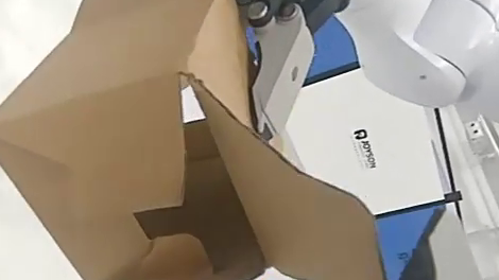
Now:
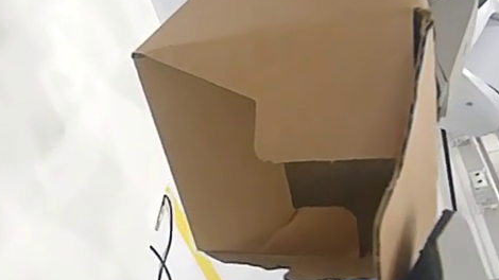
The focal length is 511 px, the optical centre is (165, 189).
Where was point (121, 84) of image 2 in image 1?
hidden
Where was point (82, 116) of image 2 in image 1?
hidden
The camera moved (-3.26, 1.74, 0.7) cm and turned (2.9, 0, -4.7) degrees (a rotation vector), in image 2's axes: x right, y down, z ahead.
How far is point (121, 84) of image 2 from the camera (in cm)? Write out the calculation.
Match in image 1: hidden, so can't triangulate
Depth ≈ 53.1 cm
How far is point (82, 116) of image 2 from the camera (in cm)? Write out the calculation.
Match in image 1: hidden, so can't triangulate
Depth ≈ 44.8 cm
